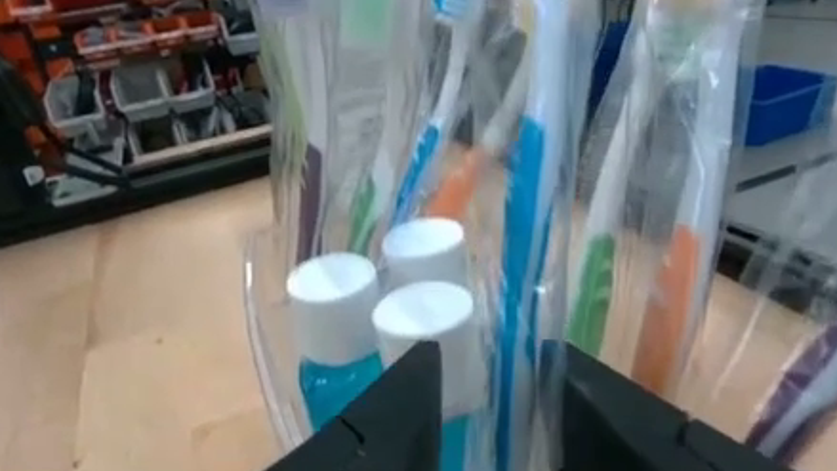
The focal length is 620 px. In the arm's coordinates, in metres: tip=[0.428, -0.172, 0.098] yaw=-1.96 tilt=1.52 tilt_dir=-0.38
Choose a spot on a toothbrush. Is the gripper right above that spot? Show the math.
Toothbrush: pixel (527, 199)
Spot straight below the gripper: (490, 375)
Error right in the image ≈ 0.010 m
Error up in the image ≈ 0.003 m
Image right, in the arm's axes = (cos(yaw), sin(yaw)) = (cos(-1.96), sin(-1.96)) = (-0.379, -0.925)
Image up, in the arm's axes = (-sin(yaw), cos(yaw)) = (0.925, -0.379)
Move = error right × image right + error up × image up = 0.010 × (-0.379, -0.925) + 0.003 × (0.925, -0.379) = (-0.001, -0.010) m
New position = tip + move = (0.428, -0.172) + (-0.001, -0.010) = (0.427, -0.182) m
Distance to move = √((-0.001)² + (-0.010)²) = 0.010 m
Lined up (within 0.02 m)? 0.010 < 0.02, so yes
